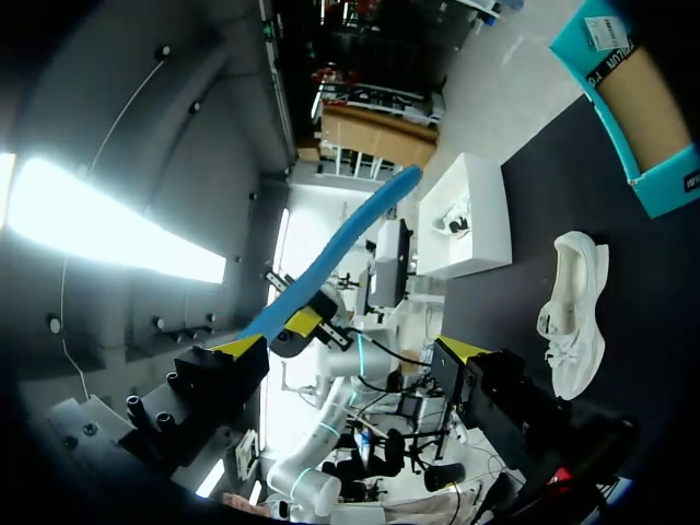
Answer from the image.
What's the length of the vector from the spot at pixel (x=182, y=339) to the spot at pixel (x=473, y=305)?
A. 1.65m
B. 3.38m
C. 6.90m
D. 14.12m
B. 3.38m

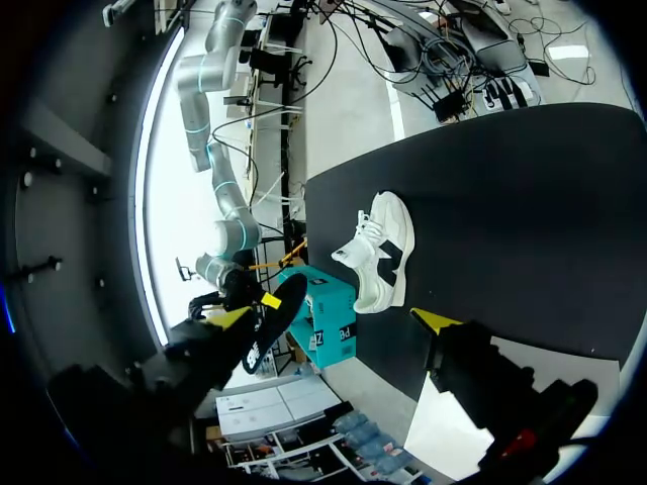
What's the length of the vector from the shoebox at pixel (x=329, y=314) to the mat at pixel (x=505, y=202)?
A. 0.14m
B. 0.28m
C. 0.57m
D. 1.15m
C. 0.57m

